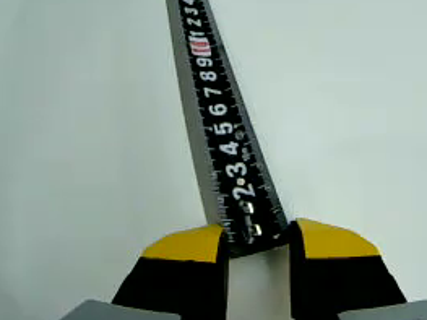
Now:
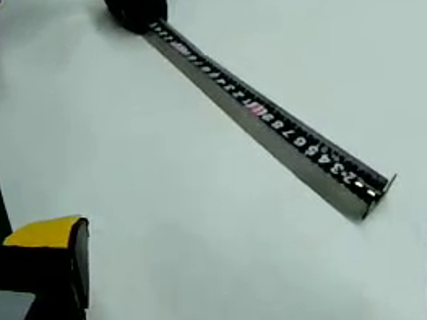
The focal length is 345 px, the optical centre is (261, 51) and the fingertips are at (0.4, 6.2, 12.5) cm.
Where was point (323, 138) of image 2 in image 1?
[247, 119]
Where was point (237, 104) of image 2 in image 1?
[183, 34]
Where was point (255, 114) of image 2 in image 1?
[192, 53]
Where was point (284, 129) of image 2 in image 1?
[212, 85]
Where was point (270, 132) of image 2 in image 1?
[194, 82]
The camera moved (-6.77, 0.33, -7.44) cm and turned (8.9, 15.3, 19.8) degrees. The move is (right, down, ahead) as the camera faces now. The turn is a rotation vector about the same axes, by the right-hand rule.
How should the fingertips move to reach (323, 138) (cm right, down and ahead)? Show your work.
Match in image 1: (247, 119)
Lens distortion: small
Without the rotation = (247, 119) rotated by (-8.9, -15.3, -19.8) degrees = (187, 197)
Shift in x = 187 - 323 = -136 px
Pixels from centre = 187 - 261 = -74 px
Depth = (focal length × move right - pixels from centre × move ahead) / shift = (345 × (-6.77) - (-74) × (-7.44)) / (-136) = (-2335.65 - 550.56) / (-136) = -2886.21 / (-136) = 21.2 cm
Right of the camera ≈ 4.0 cm
Down from the camera ≈ 5.5 cm
Offset = (right, down, depth) - fingertips = (4.0, 5.5, 21.2) - (0.4, 6.2, 12.5) = (3.6, -0.7, 8.7) cm
If I closed now, would that point be between the fingertips? no
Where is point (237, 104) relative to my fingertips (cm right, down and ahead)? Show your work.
Match in image 1: (183, 34)
Lens distortion: small
Without the rotation = (183, 34) rotated by (-8.9, -15.3, -19.8) degrees = (86, 136)
Shift in x = 86 - 237 = -151 px
Pixels from centre = 86 - 261 = -175 px
Depth = (focal length × move right - pixels from centre × move ahead) / shift = (345 × (-6.77) - (-175) × (-7.44)) / (-151) = (-2335.65 - 1302) / (-151) = -3637.65 / (-151) = 24.1 cm
Right of the camera = (x - centre x) × depth / focal length = (237 - 261) × 24.1 / 345 = -1.7 cm
Down from the camera = (y - centre y) × depth / focal length = (104 - 51) × 24.1 / 345 = 3.7 cm
Offset = (right, down, depth) - fingertips = (-1.7, 3.7, 24.1) - (0.4, 6.2, 12.5) = (-2.1, -2.5, 11.6) cm
If I closed now, would that point be between the fingertips? no
